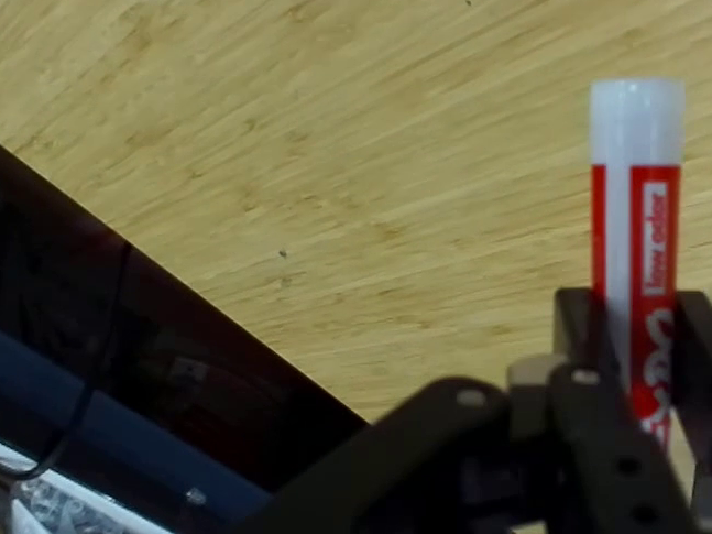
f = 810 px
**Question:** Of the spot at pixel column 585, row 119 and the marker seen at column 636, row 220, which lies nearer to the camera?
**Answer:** the marker seen at column 636, row 220

